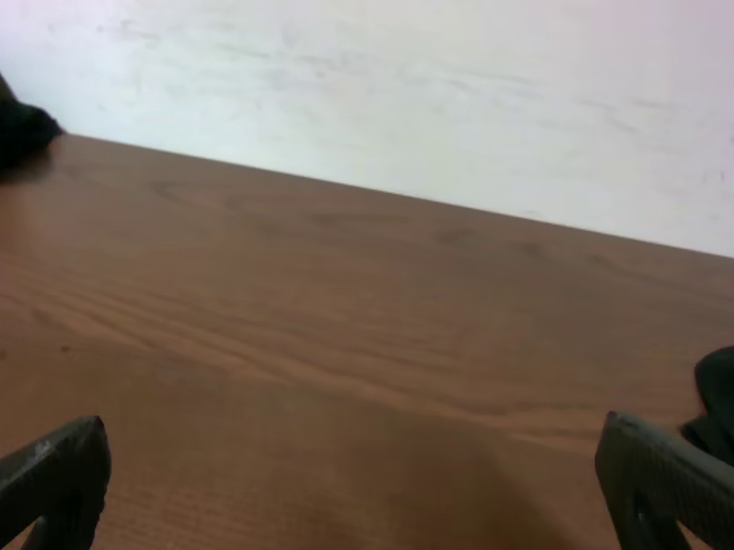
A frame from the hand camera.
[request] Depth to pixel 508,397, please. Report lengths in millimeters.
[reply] It's roughly 353 mm from the lens.
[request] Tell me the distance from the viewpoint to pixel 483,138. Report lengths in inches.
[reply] Roughly 22.4 in from the viewpoint.
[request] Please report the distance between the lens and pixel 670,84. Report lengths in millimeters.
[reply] Around 507 mm.
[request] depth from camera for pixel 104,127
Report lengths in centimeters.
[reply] Maybe 65.3 cm.
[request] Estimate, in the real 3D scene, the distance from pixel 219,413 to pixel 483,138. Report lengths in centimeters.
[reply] About 42.3 cm apart.
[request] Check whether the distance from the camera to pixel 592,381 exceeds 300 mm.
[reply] yes
